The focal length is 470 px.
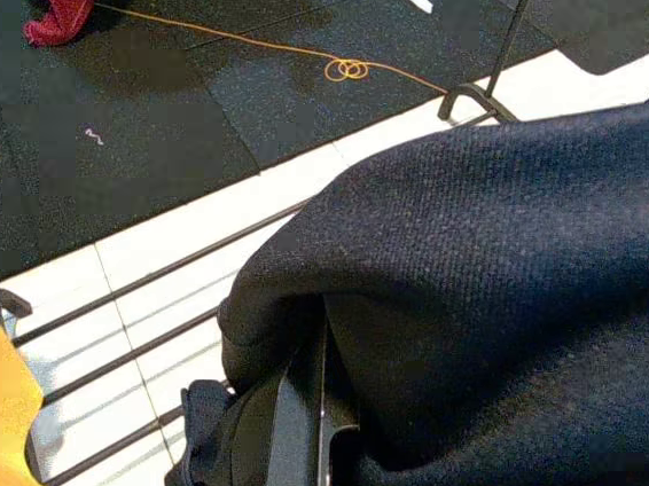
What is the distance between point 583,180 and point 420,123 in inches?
41.53

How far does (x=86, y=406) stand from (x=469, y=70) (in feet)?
3.617

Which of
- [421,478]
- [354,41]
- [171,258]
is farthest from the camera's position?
[354,41]

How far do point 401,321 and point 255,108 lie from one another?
107.5cm

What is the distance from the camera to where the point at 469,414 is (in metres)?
0.063

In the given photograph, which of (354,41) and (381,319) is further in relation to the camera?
(354,41)

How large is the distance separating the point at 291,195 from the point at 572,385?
90.7cm

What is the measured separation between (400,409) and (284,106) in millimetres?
1074

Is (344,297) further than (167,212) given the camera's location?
No

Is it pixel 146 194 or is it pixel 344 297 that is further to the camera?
pixel 146 194

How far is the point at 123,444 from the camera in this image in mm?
725

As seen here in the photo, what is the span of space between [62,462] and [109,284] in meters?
0.290

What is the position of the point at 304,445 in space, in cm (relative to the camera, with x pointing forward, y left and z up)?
(6.7, 0.3, -2.9)

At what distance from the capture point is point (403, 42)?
120.8 cm

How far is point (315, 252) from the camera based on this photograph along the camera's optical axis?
0.229 feet

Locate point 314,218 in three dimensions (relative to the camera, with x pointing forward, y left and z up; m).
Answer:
(0.077, 0.002, 0.004)

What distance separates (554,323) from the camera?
58mm

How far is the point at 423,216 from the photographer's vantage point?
0.062 metres

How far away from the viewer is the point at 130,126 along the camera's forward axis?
1041 mm

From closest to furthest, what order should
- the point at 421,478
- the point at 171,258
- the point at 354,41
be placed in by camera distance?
the point at 421,478 → the point at 171,258 → the point at 354,41

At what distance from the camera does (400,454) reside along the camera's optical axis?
0.228 ft

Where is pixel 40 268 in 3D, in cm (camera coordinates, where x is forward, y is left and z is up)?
(86.5, 52.4, -4.7)

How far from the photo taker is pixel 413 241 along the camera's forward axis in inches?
2.40
